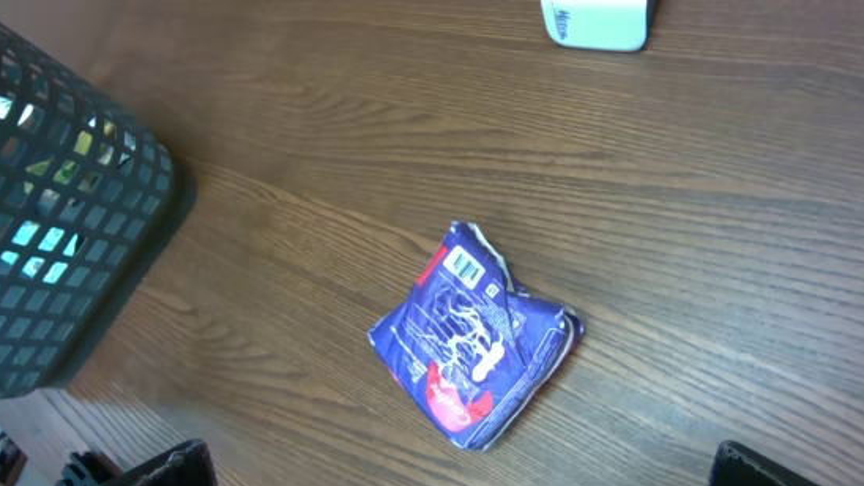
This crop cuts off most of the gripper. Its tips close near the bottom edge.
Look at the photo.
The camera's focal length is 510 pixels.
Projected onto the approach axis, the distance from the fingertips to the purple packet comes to twenty-four centimetres.
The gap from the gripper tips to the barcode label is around twenty-nine centimetres.
